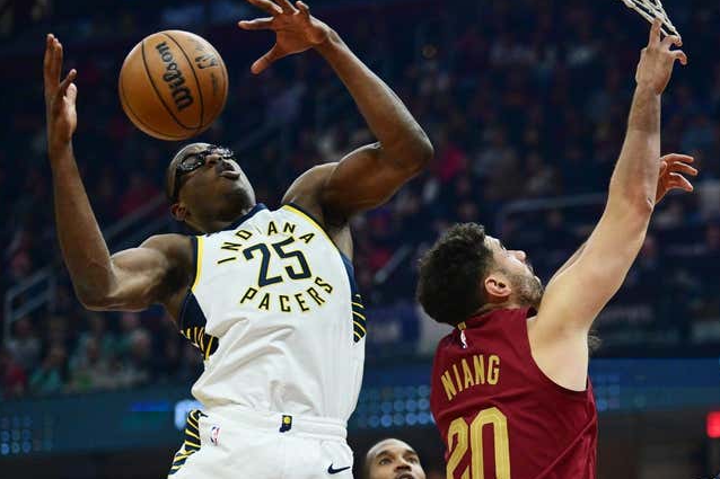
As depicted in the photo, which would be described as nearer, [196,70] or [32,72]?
[196,70]

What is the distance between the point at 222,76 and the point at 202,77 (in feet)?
0.32

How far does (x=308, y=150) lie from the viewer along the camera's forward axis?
594 inches

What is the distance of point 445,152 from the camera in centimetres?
1384

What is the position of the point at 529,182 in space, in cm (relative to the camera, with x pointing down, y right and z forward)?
(-58, 170, 1292)

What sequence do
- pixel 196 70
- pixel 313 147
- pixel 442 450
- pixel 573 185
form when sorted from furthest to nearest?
pixel 313 147
pixel 573 185
pixel 442 450
pixel 196 70

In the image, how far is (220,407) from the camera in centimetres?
391

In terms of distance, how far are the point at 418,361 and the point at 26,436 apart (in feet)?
11.7

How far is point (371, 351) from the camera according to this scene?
11.3 m

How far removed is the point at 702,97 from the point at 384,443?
8205 mm

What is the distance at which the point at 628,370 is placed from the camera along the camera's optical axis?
9.62 metres

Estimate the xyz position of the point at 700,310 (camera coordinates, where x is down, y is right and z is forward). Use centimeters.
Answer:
(57, 275, 1041)

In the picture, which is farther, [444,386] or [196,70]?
[196,70]

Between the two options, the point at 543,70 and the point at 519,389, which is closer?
the point at 519,389

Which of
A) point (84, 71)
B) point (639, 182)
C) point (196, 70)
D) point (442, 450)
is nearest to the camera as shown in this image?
point (639, 182)

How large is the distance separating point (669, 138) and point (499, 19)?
145 inches

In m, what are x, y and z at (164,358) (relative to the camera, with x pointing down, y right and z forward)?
(1.15, -1.88, 12.35)

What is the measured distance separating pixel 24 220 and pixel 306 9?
39.5 feet

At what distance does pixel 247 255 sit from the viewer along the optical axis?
408 cm

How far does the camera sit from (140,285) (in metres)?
4.01

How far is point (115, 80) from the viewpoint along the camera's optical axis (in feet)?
58.6

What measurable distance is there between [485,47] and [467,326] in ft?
39.1

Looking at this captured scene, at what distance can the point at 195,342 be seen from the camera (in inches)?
163
